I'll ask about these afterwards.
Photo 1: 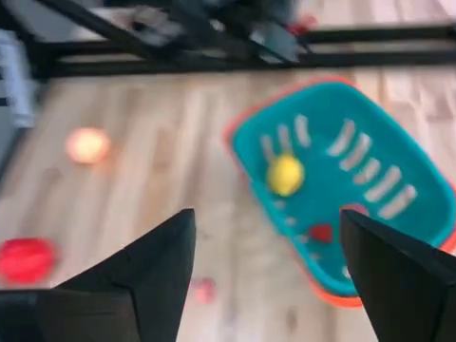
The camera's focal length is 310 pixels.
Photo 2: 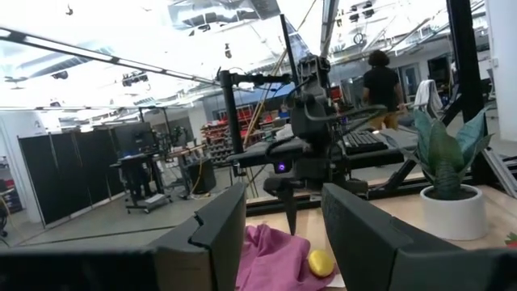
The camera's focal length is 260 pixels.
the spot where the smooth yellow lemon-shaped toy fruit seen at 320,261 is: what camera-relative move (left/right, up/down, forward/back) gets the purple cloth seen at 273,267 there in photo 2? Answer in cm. 7.3 centimetres right, then 3.0 centimetres up, then 4.7 centimetres back
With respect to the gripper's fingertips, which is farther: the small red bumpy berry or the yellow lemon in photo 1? the small red bumpy berry
